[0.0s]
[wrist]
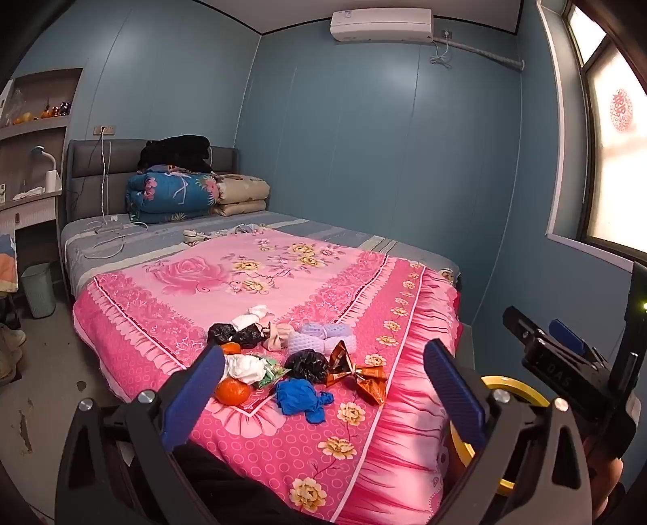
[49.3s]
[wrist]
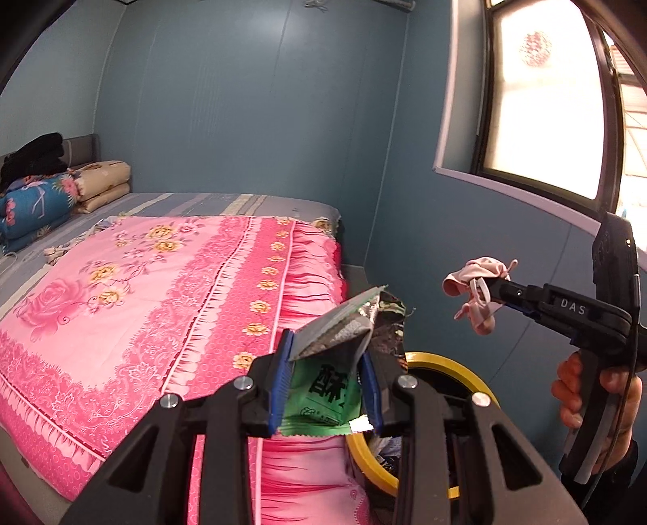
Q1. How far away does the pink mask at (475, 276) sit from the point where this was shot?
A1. 18.3 centimeters

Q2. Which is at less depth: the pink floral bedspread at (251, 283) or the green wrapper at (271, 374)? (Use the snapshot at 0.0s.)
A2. The green wrapper

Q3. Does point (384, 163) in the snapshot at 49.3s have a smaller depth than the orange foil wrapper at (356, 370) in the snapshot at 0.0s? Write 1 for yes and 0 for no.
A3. 0

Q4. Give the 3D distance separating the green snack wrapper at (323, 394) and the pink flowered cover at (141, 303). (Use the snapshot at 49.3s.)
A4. 63.0 centimeters

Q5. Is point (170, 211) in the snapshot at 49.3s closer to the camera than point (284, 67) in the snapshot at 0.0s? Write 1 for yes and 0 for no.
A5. 1

